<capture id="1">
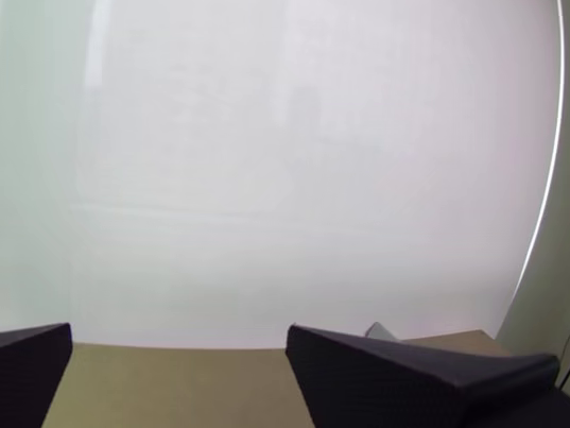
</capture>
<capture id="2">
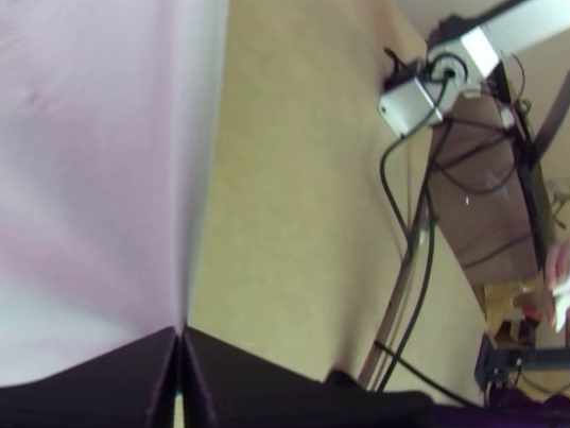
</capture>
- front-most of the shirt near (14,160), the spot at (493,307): the shirt near (14,160)
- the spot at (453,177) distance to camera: 762 millimeters
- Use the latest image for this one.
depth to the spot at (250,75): 297 millimeters
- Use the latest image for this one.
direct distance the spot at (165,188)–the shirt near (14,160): 97 millimeters
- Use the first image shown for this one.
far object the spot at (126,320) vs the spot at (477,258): the spot at (477,258)
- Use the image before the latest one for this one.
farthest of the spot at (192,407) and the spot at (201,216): the spot at (201,216)
